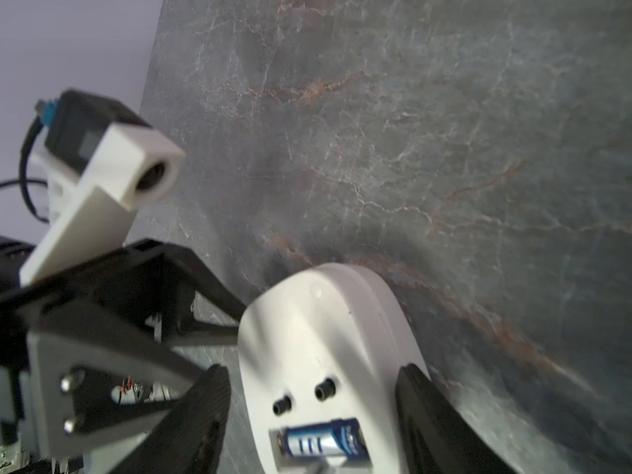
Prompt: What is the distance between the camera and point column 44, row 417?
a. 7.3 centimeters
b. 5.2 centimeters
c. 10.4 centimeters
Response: c

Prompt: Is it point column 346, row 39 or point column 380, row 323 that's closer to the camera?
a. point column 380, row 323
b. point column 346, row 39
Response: a

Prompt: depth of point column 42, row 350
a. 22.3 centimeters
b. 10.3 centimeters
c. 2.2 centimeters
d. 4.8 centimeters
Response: b

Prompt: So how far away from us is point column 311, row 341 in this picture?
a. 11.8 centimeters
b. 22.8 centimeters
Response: a

